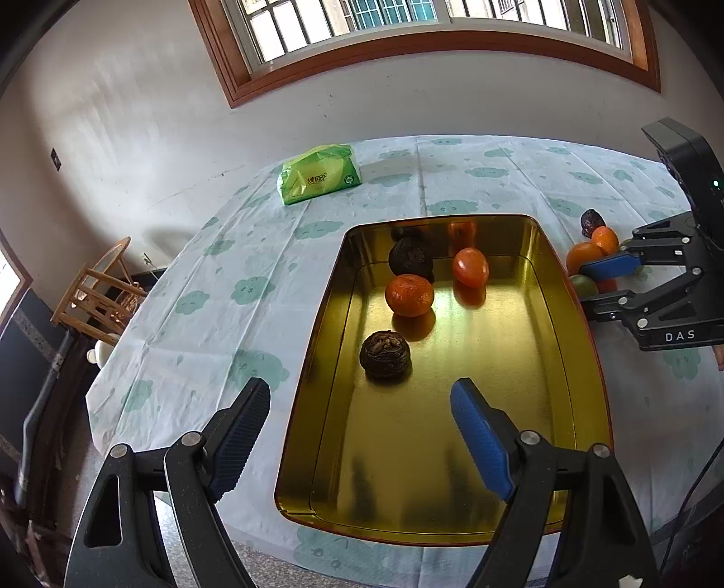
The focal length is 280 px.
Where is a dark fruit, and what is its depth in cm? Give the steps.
Position in the image: (385, 352)
Endpoints: (359, 357), (410, 352)
Apparent size = sqrt((410 - 359)**2 + (357 - 352)**2) = 51 px
Physical size ~ 3.5 cm
Distance = focal length * physical size / apparent size = 280 * 3.5 / 51 = 19.2 cm
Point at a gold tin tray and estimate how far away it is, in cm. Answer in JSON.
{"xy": [378, 462], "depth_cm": 15.9}
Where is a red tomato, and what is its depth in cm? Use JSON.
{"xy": [471, 268], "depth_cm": 21.4}
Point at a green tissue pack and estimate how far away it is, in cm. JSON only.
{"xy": [328, 168], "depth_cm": 40.0}
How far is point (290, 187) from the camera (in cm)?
41.7
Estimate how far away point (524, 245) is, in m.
0.224
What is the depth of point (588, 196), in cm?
28.1
